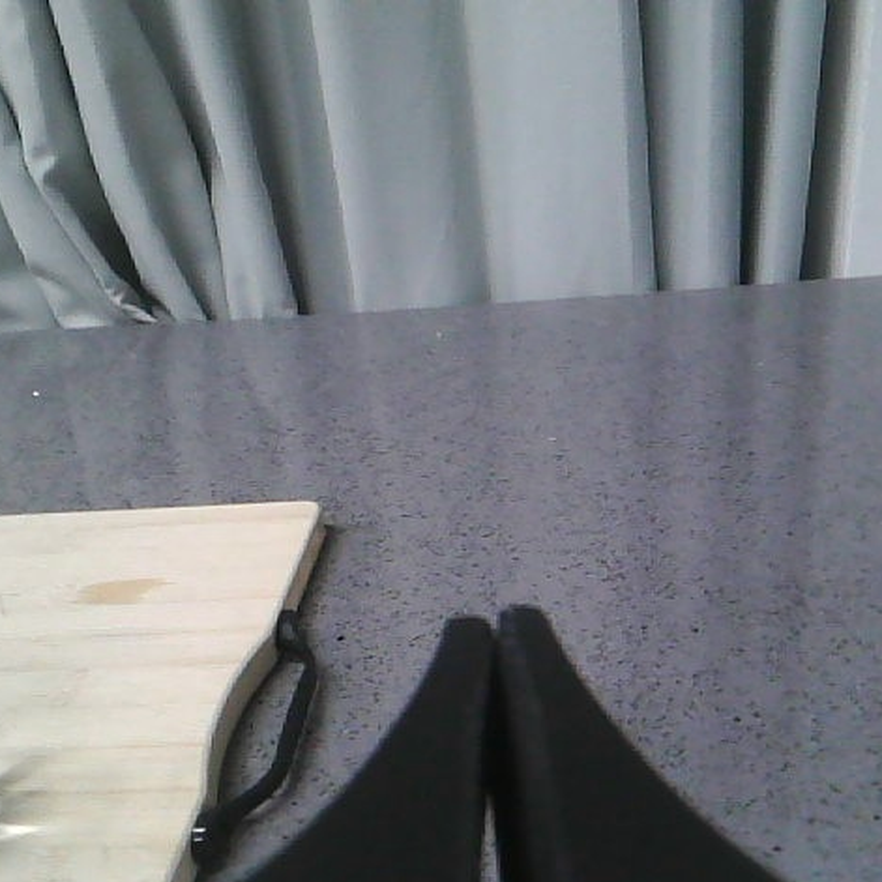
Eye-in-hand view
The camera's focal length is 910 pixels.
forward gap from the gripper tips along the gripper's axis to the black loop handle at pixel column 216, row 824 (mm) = 133
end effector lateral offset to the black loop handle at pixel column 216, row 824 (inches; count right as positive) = -3.5
